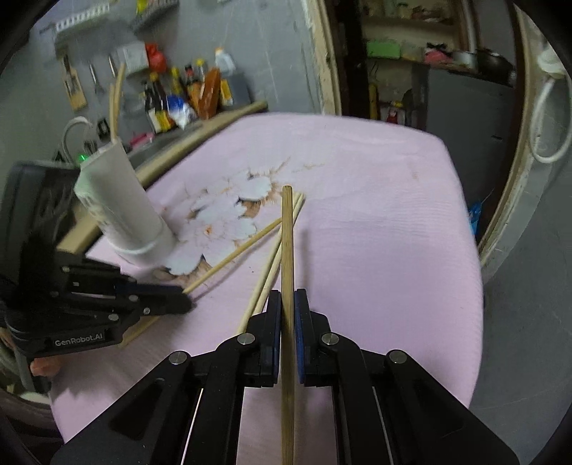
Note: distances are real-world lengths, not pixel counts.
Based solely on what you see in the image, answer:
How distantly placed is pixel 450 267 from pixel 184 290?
0.712 ft

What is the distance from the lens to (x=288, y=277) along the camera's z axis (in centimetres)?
12.3

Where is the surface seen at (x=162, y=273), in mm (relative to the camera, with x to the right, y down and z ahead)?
(-119, 33, 190)

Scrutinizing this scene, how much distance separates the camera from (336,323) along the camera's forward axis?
131 mm

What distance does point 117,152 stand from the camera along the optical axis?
0.468ft

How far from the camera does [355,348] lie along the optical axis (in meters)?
0.072

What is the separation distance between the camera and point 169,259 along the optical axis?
0.202 m

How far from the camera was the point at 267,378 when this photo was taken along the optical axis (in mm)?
66

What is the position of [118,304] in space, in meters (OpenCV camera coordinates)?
(-0.108, 0.043, 0.110)

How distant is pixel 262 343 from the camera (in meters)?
0.080

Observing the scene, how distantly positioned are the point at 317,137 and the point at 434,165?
18.9 centimetres

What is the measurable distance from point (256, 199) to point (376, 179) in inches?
5.48

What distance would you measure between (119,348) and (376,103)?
72.35 inches

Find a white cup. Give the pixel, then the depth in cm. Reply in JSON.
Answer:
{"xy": [122, 204], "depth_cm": 16.0}

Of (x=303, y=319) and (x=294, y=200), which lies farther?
(x=294, y=200)

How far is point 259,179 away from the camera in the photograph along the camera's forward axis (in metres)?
0.274

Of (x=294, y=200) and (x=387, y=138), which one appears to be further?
(x=387, y=138)

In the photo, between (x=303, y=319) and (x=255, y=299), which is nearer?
(x=303, y=319)
